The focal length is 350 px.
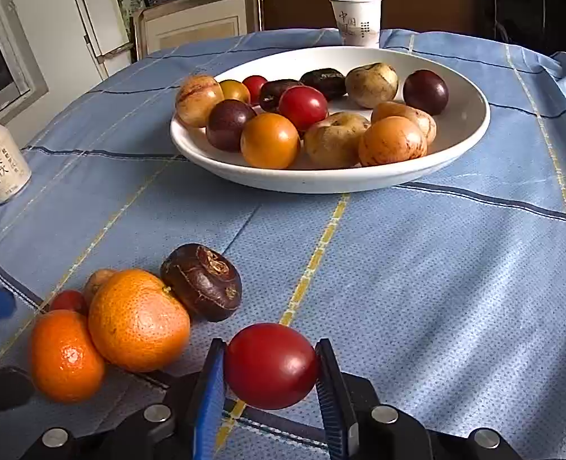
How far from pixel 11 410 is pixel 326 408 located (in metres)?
0.178

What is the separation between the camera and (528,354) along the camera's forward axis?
12.2 centimetres

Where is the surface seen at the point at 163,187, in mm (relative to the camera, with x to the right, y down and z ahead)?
(-93, -34, 257)

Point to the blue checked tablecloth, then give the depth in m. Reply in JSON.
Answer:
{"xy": [466, 299], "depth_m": 0.148}

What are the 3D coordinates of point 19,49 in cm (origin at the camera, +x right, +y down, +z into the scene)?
(-104.5, -76.7, 95.2)

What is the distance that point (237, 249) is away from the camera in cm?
19.6

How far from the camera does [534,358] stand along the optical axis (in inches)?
4.71

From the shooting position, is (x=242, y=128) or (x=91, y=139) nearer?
(x=242, y=128)

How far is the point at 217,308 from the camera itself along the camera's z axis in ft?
0.483

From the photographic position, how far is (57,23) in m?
1.032

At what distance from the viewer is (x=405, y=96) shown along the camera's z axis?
0.880 ft

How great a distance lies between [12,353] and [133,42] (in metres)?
1.699

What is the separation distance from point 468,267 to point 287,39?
0.519m

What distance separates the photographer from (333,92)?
0.298 meters

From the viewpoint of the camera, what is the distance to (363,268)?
17.4 cm

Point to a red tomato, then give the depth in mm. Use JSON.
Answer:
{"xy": [270, 365], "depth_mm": 105}

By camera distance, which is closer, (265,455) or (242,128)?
(265,455)

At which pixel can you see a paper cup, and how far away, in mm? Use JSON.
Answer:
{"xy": [356, 19], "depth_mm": 398}

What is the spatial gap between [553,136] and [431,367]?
0.264 m

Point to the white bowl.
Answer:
(466, 126)

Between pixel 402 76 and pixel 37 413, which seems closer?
pixel 37 413
